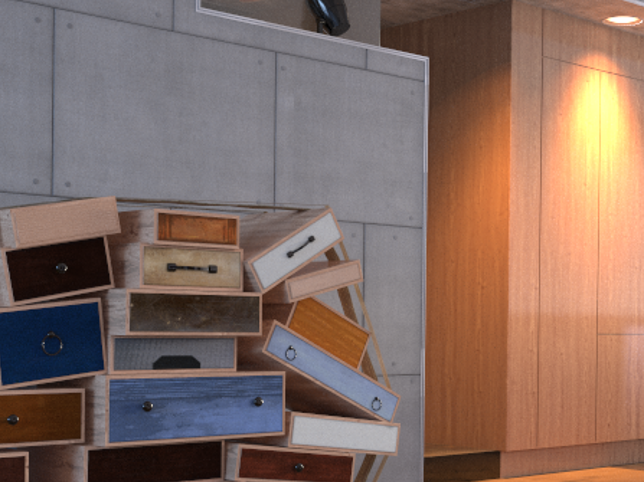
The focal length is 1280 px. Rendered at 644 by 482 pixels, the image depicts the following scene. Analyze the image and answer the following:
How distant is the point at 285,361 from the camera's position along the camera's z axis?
462 cm

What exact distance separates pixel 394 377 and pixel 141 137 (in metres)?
1.64

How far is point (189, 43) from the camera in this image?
5312 millimetres

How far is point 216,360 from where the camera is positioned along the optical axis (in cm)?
449

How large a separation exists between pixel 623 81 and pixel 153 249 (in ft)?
14.5

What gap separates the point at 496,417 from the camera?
281 inches

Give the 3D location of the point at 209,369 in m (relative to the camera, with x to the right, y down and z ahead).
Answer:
(-0.38, 0.44, 4.47)

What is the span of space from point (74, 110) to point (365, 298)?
158 cm

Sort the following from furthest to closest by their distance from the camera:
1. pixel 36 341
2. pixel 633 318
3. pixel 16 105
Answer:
pixel 633 318 > pixel 16 105 > pixel 36 341

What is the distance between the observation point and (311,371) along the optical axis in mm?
4694

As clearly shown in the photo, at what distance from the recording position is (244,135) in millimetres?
5458

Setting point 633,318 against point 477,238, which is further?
point 633,318

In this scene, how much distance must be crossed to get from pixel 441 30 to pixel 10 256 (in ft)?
13.7

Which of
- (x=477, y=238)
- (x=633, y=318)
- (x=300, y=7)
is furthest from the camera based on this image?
(x=633, y=318)

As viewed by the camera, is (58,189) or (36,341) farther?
(58,189)

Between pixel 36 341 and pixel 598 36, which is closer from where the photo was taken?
pixel 36 341

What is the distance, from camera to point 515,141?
23.6ft

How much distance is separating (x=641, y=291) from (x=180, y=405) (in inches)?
171

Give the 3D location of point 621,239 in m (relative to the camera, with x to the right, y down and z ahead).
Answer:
(1.85, -0.02, 7.78)

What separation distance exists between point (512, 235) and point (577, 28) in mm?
1379

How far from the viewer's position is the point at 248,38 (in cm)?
549

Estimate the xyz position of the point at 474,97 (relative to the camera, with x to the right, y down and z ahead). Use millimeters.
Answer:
(884, -835, 7421)

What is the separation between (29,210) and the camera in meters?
4.08
